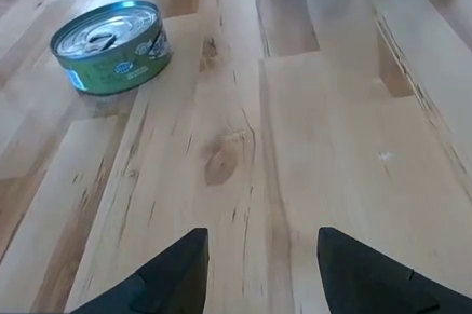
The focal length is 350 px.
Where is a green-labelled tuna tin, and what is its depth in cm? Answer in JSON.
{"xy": [109, 46], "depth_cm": 24.1}
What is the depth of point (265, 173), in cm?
17.9
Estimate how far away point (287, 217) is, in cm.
15.9
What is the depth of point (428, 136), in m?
0.175
